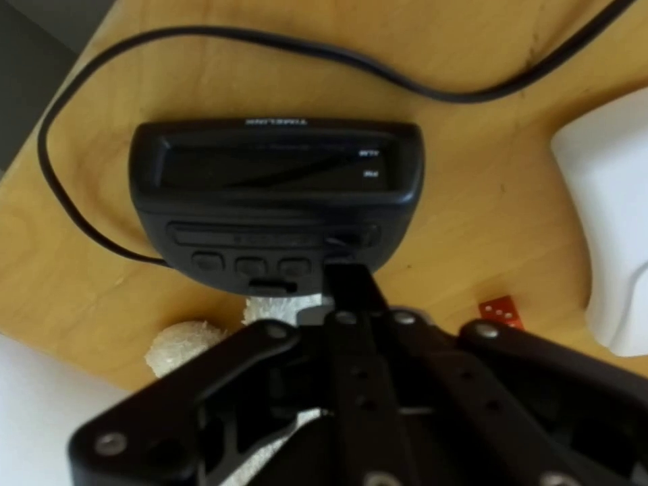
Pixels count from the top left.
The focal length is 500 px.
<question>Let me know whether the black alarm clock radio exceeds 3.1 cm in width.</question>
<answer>yes</answer>
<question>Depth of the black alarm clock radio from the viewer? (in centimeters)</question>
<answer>15.9</answer>
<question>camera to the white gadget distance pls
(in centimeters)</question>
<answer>15.9</answer>
